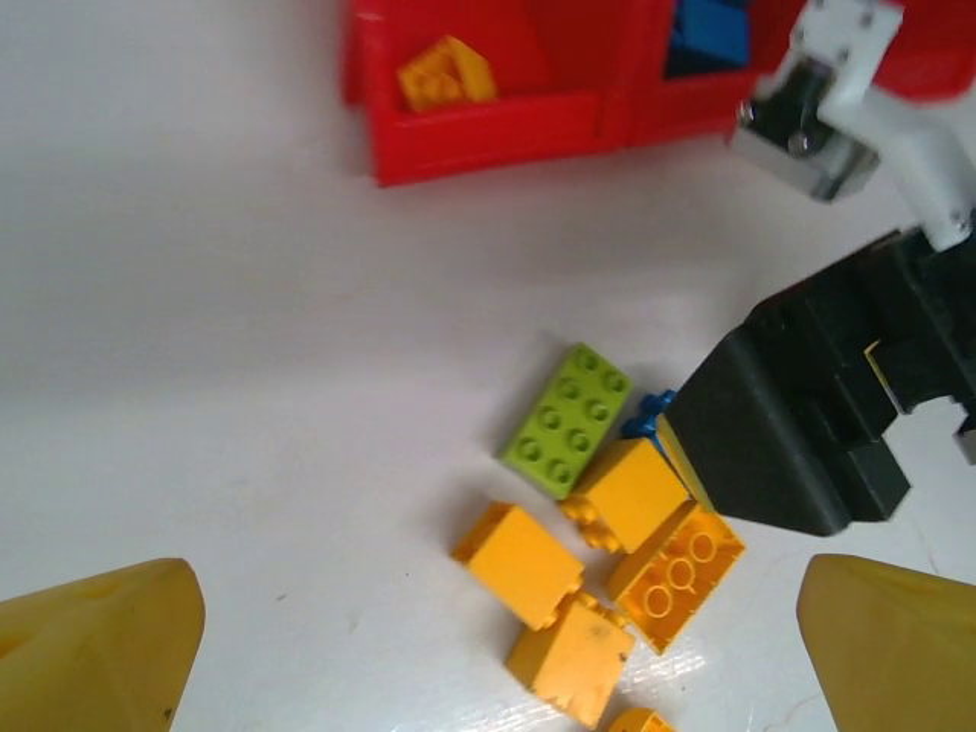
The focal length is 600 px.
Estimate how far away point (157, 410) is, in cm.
23.5
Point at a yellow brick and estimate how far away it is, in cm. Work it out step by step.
Pixel: (510, 552)
Opposite edges: (495, 593), (549, 534)
Size in pixels = √((549 − 495)² + (593 − 534)²) = 80 px
Real size ≈ 3.1 cm
Depth = focal length × real size / size in pixels = 600 × 3.1 / 80 = 23.2 cm
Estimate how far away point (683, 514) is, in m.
0.262
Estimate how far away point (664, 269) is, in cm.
31.2
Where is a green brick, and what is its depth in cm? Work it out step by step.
Pixel: (571, 418)
Opposite edges: (530, 479), (608, 363)
Size in pixels = √((608 − 530)² + (479 − 363)²) = 140 px
Real size ≈ 6.4 cm
Depth = focal length × real size / size in pixels = 600 × 6.4 / 140 = 27.4 cm
